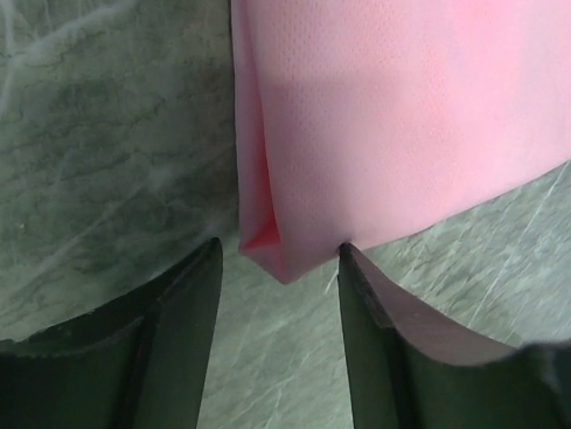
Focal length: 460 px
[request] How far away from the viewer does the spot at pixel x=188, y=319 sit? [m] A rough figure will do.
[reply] 0.11 metres
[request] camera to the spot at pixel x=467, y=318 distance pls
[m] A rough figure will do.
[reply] 0.31 metres
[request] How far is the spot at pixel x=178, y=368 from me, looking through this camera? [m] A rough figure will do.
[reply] 0.10 metres
